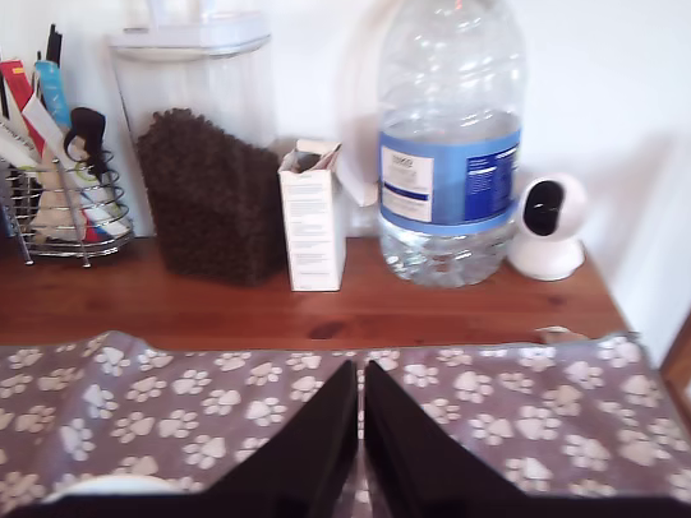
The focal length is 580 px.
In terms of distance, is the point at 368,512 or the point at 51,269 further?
the point at 51,269

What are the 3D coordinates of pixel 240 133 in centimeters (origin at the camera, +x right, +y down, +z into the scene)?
(-11.7, -14.0, 64.5)

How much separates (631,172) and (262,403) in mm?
506

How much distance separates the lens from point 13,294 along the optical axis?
0.689 m

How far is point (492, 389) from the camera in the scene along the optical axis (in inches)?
19.28

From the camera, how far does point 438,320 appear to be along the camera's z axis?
59.4 cm

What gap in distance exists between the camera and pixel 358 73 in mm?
672

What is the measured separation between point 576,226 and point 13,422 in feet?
1.866

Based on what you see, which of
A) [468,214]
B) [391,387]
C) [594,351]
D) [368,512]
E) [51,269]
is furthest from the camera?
[51,269]

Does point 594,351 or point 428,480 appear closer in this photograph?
point 428,480

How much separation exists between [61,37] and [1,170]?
19.1cm

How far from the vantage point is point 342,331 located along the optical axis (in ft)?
1.926

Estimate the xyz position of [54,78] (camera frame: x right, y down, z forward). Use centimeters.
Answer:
(-31.4, -19.5, 62.9)

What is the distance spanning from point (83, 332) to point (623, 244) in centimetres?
64.5

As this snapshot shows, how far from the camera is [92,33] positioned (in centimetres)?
66.2

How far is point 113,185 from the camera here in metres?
0.723

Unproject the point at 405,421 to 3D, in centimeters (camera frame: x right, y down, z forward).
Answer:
(1.0, 2.8, 10.0)

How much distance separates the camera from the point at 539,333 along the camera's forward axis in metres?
0.562

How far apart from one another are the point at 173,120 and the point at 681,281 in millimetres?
654

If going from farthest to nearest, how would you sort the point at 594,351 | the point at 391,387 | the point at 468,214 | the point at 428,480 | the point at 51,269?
the point at 51,269
the point at 468,214
the point at 594,351
the point at 391,387
the point at 428,480

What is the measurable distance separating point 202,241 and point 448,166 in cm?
29.4

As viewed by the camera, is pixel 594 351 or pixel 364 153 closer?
pixel 594 351

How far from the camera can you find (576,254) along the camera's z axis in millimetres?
649
